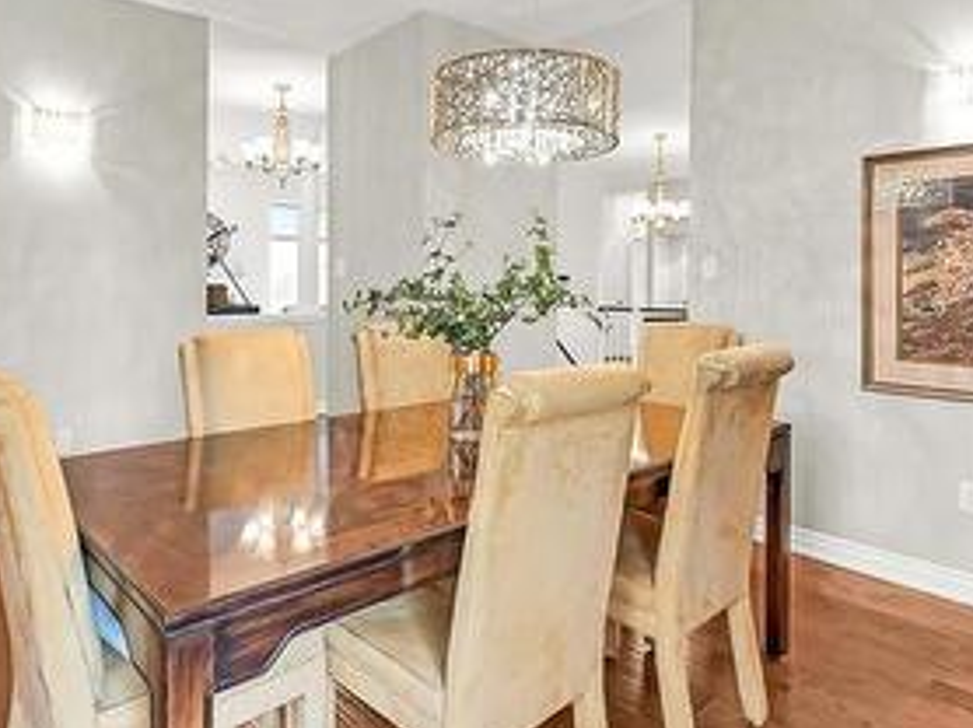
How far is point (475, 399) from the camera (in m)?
1.985
